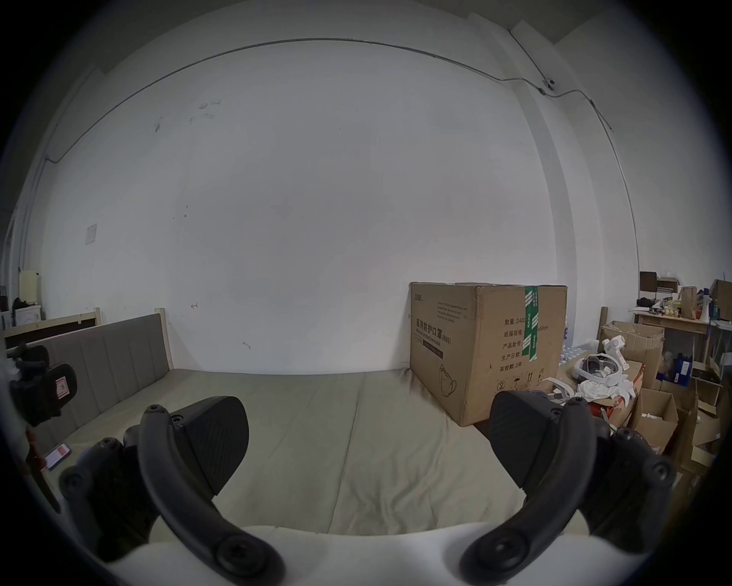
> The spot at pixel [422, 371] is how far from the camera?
It's about 1027 millimetres away.
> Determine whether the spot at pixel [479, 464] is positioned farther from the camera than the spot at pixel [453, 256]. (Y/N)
N
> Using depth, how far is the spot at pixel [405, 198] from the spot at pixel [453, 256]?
Around 447 millimetres, point to point.
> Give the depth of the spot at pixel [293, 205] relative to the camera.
It's about 1077 millimetres away.
